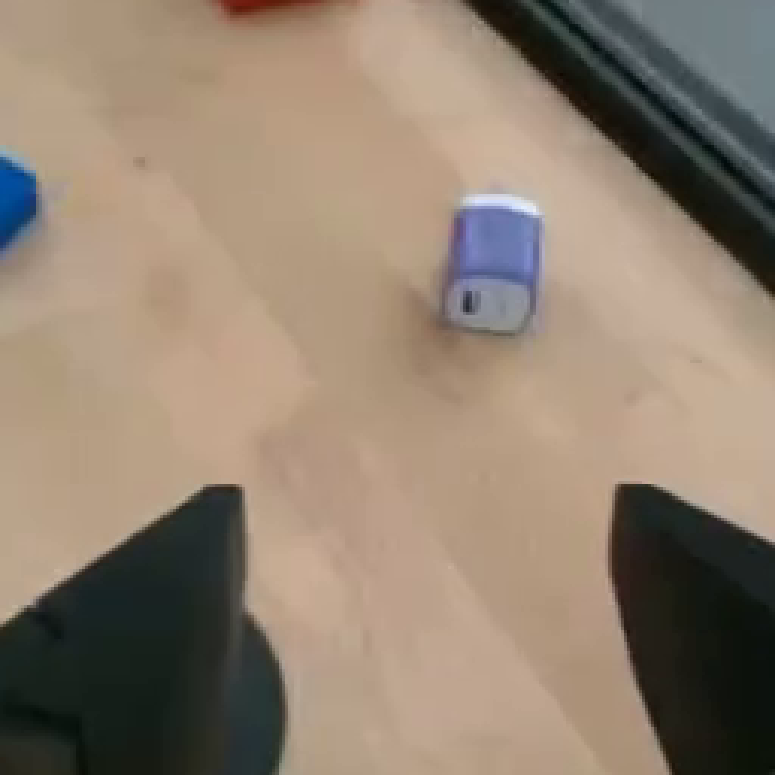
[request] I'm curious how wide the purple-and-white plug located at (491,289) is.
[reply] 2.8 centimeters.
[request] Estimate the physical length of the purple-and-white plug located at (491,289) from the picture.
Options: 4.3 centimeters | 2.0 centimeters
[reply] 4.3 centimeters
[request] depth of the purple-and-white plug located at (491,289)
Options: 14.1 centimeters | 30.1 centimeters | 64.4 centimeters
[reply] 30.1 centimeters
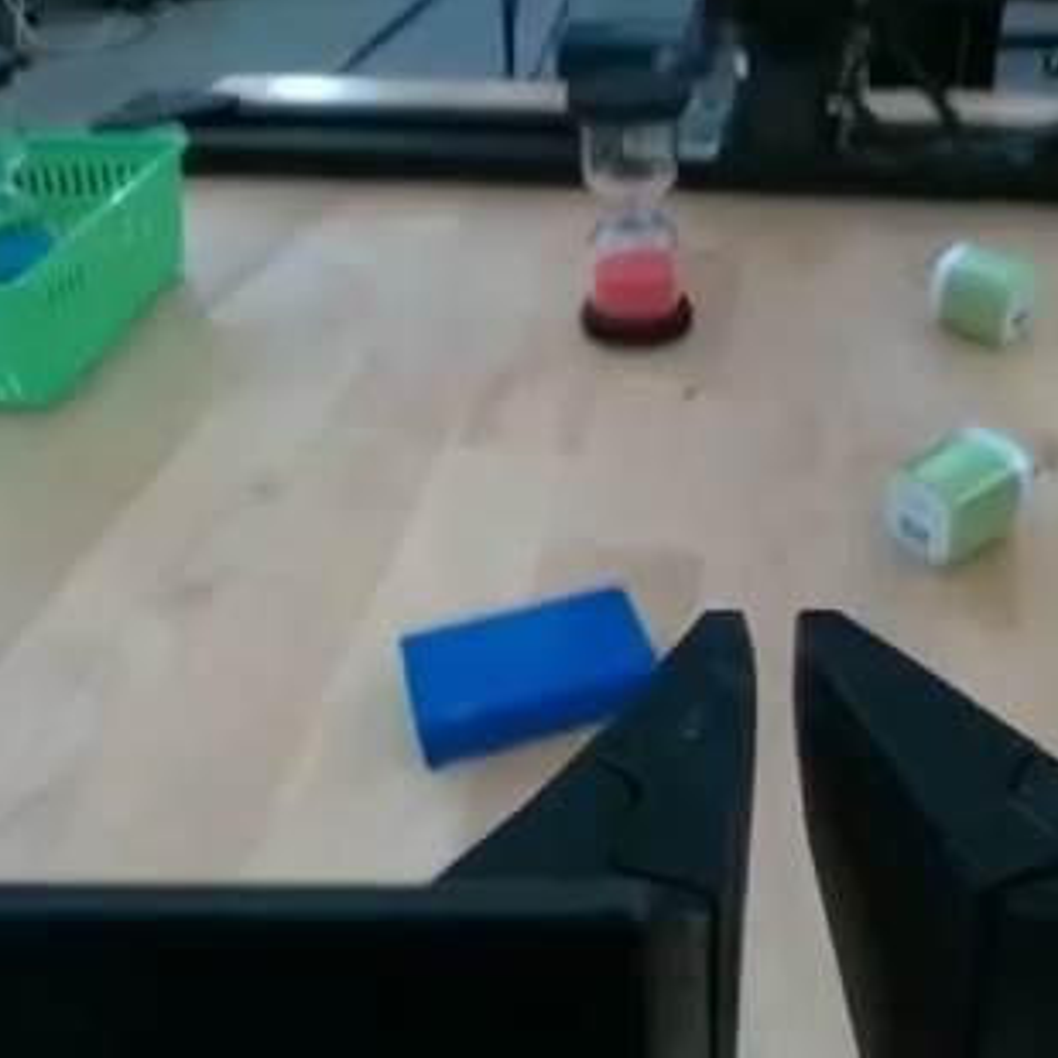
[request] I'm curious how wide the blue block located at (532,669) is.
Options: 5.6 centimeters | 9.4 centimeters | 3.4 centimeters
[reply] 3.4 centimeters
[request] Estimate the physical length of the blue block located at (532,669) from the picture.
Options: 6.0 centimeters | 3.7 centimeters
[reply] 6.0 centimeters
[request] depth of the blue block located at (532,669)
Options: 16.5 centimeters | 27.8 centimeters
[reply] 27.8 centimeters
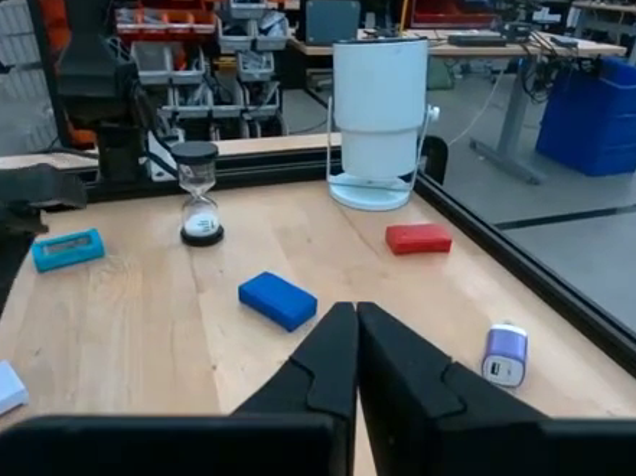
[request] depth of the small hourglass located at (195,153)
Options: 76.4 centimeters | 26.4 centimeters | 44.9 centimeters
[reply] 44.9 centimeters
